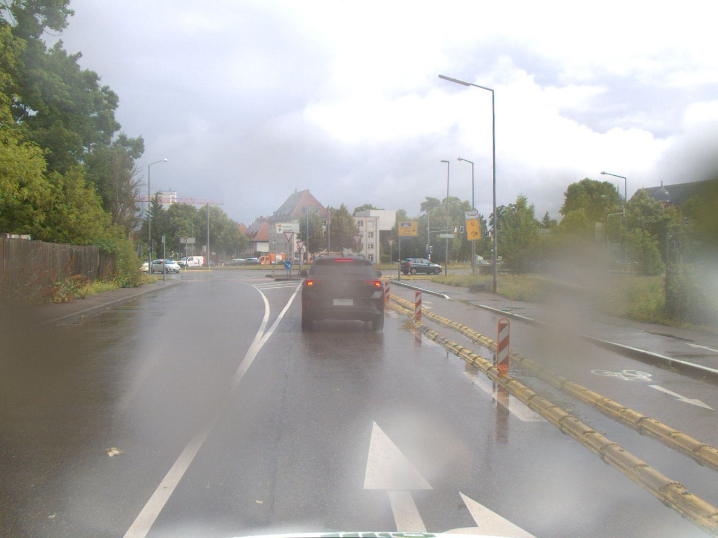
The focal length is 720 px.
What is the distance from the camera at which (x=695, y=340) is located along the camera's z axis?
13.0m

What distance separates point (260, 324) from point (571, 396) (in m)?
7.49

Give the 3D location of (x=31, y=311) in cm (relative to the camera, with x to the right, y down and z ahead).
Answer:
(-943, 117, 2062)

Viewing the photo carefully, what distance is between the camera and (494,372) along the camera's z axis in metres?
9.51

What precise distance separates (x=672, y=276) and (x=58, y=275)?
67.6 ft

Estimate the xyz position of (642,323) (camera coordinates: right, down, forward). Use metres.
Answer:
(6.30, 1.15, 16.30)

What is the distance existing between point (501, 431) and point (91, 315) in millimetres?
15408

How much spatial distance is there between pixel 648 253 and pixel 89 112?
41073mm

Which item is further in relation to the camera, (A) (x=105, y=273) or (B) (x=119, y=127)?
(B) (x=119, y=127)

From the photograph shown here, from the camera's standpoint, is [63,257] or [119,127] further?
[119,127]

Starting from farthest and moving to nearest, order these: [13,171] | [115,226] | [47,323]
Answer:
[115,226]
[47,323]
[13,171]

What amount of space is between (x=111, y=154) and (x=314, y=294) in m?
39.1

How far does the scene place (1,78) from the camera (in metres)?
14.2

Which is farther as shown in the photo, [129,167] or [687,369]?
[129,167]

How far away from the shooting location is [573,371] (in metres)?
9.11

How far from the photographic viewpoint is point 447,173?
32824 millimetres

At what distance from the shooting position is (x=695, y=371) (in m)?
10.3

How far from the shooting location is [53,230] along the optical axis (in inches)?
1532

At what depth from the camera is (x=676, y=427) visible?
6571mm

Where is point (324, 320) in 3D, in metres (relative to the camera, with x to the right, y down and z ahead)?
(-0.71, 1.01, 14.76)

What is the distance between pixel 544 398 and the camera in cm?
788

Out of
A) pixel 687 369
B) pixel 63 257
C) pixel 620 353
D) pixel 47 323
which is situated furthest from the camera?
pixel 63 257

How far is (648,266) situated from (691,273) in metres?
40.5
